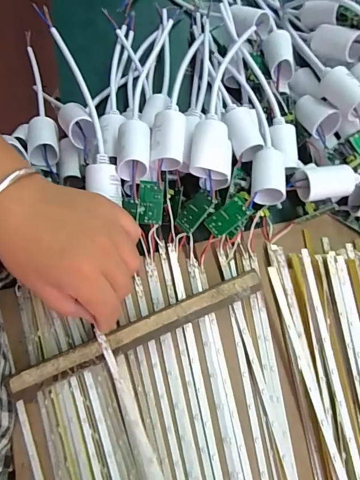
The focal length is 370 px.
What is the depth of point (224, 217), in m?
0.32
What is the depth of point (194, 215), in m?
0.32
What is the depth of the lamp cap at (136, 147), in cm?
31.0
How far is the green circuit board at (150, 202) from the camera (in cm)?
32.5
